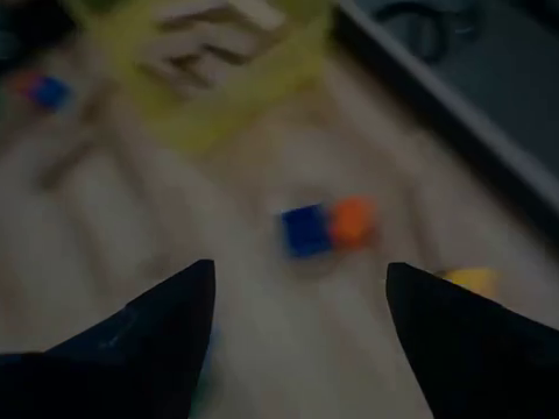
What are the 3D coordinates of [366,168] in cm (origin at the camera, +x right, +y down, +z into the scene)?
(7.4, -3.5, 32.8)

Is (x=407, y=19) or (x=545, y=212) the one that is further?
(x=407, y=19)

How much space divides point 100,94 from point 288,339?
316 mm

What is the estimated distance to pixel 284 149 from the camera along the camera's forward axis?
1.139 feet

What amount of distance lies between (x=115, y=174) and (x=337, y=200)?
21.6 centimetres

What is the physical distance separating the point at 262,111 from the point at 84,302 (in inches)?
9.33

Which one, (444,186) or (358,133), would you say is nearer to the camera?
(444,186)

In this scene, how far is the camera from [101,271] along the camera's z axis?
0.334m

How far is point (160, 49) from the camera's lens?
38.6 cm

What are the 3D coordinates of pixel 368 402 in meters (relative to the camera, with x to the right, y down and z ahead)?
(0.063, 0.136, 0.267)

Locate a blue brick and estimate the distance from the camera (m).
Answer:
[303,228], 0.279 m

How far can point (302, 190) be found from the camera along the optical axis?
32.9 cm

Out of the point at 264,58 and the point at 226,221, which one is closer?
the point at 264,58

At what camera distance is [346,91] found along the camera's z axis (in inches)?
14.07

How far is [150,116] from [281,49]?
0.148 metres

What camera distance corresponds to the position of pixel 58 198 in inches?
14.54

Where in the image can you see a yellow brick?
[471,279]

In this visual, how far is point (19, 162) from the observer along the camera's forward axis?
0.393m

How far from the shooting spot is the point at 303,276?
30.5 cm
